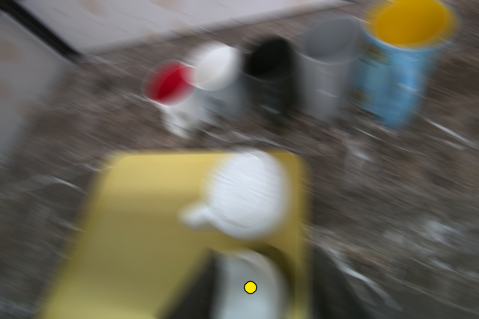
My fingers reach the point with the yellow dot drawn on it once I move 1.1 centimetres to the left, 7.0 centimetres down and 2.6 centimetres forward.
